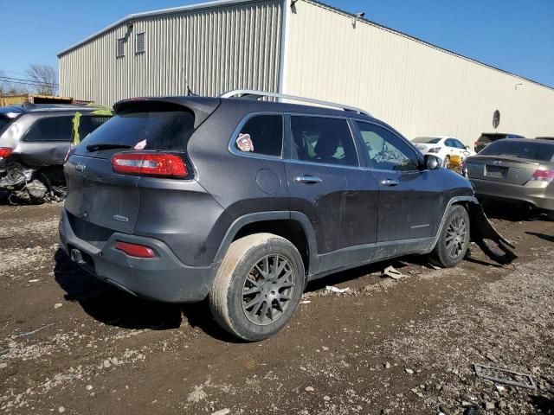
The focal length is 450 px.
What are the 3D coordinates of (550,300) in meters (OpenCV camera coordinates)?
(2.72, 0.93, 4.50)

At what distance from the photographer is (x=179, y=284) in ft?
9.44

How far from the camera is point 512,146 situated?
889 centimetres

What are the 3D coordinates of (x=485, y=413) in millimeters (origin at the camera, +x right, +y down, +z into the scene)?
(1200, 1190, 2602)

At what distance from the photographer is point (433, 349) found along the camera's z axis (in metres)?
3.34

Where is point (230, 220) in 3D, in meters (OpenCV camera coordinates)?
(-0.31, 0.09, 2.98)

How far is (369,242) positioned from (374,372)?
4.41 feet

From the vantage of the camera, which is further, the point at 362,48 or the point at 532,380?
the point at 362,48

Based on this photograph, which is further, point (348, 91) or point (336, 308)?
point (348, 91)

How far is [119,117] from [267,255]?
1638mm

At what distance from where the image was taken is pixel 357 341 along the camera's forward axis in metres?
3.42

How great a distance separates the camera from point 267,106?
3436 millimetres

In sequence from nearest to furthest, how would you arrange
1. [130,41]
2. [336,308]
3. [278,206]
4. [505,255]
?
[278,206] → [336,308] → [505,255] → [130,41]

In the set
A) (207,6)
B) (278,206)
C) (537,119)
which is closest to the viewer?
(278,206)

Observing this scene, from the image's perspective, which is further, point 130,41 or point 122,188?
point 130,41

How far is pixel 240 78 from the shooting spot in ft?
51.0

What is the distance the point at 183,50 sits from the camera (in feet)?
57.7

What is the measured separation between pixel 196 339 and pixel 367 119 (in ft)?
8.21

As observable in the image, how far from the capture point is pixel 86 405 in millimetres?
2521

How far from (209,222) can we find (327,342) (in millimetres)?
1321

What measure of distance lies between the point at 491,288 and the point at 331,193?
7.73ft

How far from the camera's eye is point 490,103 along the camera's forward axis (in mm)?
28828

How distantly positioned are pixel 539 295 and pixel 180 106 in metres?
4.01
